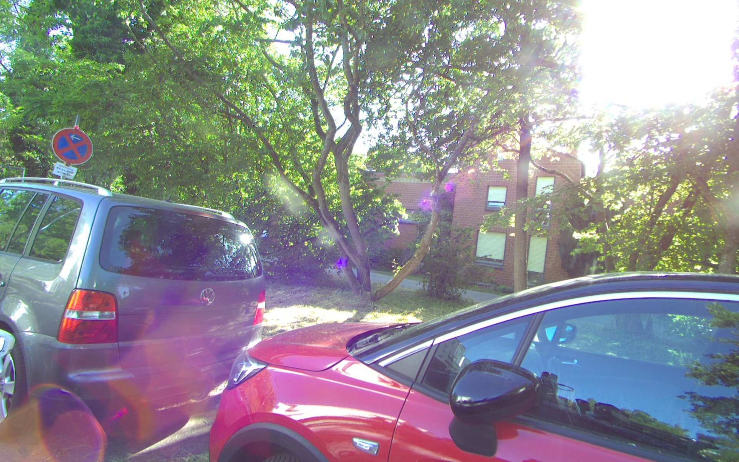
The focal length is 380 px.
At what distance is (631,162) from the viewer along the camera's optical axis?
4436 mm

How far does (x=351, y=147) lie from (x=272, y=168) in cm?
310

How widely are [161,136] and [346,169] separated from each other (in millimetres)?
4370

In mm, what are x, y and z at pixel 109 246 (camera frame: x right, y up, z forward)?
(-1661, -35, 2408)

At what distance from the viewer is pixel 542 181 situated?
1825 cm

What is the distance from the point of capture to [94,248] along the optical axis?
2.29 m

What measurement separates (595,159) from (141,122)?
6995 mm

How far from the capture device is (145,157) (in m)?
7.58

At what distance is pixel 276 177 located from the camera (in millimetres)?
10293

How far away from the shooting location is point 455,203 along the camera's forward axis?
66.1 feet

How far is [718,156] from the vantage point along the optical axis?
3670mm

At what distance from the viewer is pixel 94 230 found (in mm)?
2347

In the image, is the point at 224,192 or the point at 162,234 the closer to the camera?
the point at 162,234

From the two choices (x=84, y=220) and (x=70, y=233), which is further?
(x=70, y=233)

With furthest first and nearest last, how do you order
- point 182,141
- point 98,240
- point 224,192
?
point 182,141 > point 224,192 > point 98,240

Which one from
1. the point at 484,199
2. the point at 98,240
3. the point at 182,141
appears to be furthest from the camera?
the point at 484,199

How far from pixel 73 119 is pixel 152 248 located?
580 cm

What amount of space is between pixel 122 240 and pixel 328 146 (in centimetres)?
569

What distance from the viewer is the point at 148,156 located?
7660mm

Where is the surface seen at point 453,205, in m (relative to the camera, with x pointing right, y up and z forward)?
(4.60, 1.94, 21.13)

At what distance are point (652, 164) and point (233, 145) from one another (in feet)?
24.6

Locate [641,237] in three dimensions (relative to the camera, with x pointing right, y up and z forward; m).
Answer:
(6.28, 0.08, 8.84)

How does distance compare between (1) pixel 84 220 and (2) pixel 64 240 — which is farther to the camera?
(2) pixel 64 240
